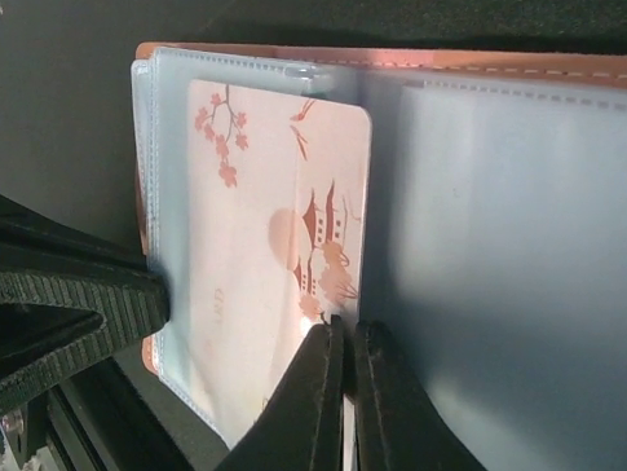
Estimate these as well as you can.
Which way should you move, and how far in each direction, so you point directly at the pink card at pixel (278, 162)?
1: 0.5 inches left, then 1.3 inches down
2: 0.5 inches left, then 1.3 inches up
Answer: 2: 0.5 inches left, then 1.3 inches up
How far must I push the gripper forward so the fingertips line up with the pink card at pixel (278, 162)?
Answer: 0.6 inches
